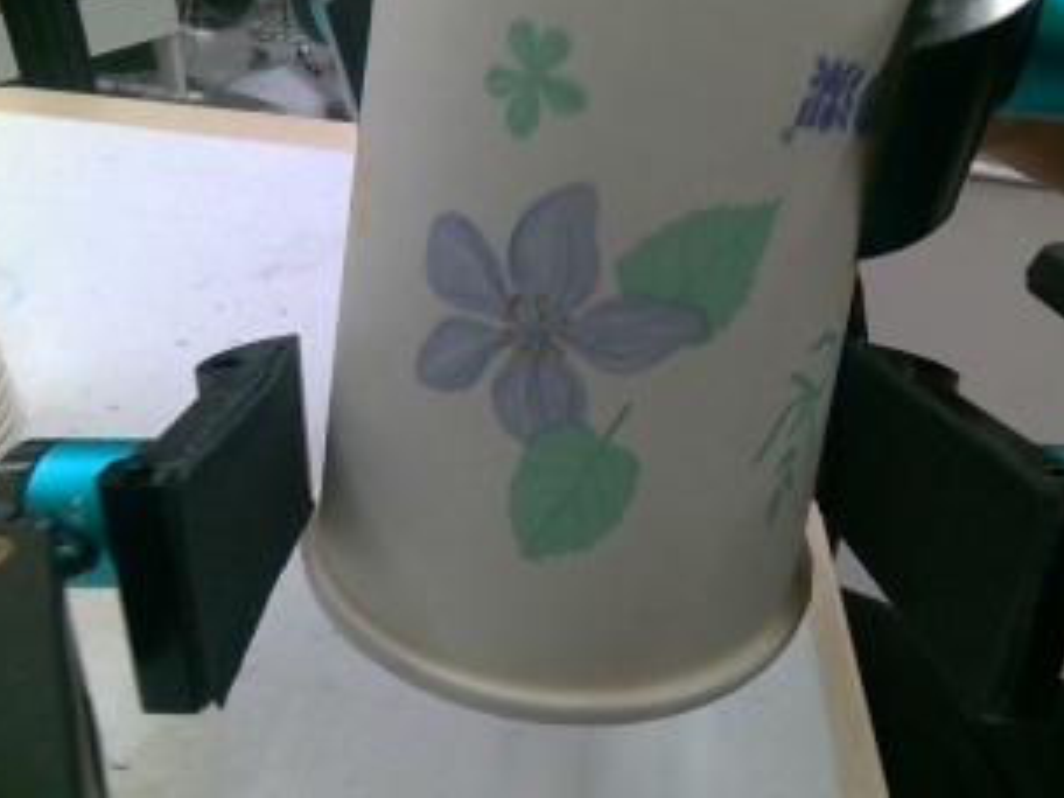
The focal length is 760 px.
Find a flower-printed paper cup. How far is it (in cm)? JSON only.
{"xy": [596, 288], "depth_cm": 6.5}
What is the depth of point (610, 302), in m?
0.07
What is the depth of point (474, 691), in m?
0.08
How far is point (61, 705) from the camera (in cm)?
4.8
